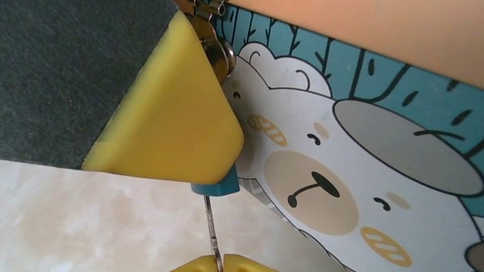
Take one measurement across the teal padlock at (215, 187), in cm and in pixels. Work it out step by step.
Physical span ≈ 1.1 cm
Edge pixels: (201, 194), (237, 177)
Span in pixels = sqrt((237 - 201)^2 + (194 - 177)^2) = 40 px
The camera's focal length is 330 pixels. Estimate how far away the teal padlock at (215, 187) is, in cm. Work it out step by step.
Distance = focal length * physical span / span in pixels = 330 * 1.1 / 40 = 9.1 cm
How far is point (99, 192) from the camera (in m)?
0.203
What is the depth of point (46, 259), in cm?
18.5
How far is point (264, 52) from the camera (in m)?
0.080
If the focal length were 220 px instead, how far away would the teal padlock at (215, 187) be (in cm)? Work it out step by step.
Distance = focal length * physical span / span in pixels = 220 * 1.1 / 40 = 6.1 cm
